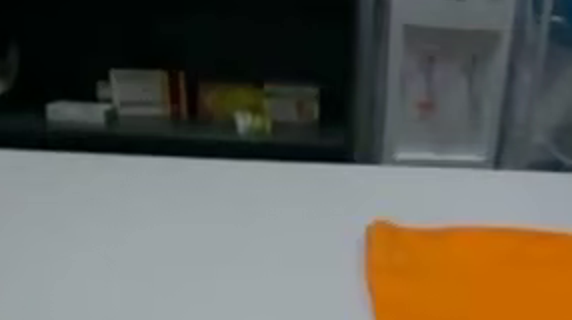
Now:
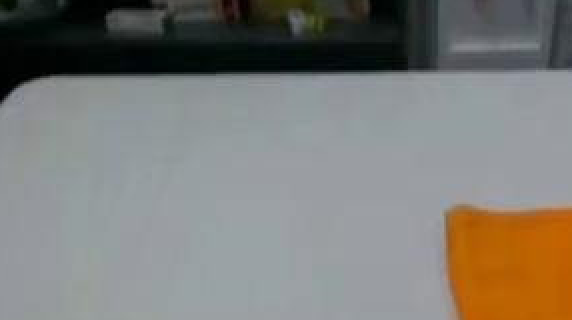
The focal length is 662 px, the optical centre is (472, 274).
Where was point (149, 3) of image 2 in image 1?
[94, 97]
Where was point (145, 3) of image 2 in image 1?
[91, 97]
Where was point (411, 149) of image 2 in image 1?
[323, 235]
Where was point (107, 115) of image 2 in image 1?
out of view
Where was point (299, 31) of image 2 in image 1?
[244, 130]
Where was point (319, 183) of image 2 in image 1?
[216, 264]
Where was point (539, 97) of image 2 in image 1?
[465, 192]
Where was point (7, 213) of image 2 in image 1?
out of view
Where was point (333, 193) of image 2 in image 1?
[230, 275]
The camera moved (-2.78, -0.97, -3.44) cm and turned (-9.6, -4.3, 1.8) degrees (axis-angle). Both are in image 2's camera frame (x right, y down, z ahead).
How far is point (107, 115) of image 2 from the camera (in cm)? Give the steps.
In image 1: out of view, so can't triangulate
Estimated depth ≈ 55.4 cm
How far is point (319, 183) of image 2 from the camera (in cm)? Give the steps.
In image 1: (216, 264)
Lens distortion: small
With the camera's turn undone = (216, 264) rotated by (9.6, 4.3, -1.8) degrees = (266, 161)
Disparity in x = 266 − 319 = -53 px
Pixels from centre = 266 − 472 = -206 px
Depth = (focal length × move right − pixels from centre × move ahead) ÷ disparity = (662 × (-2.78) − (-206) × (-3.44)) ÷ (-53) = (-1840.36 − 708.64) ÷ (-53) = -2549 ÷ (-53) = 48.1 cm
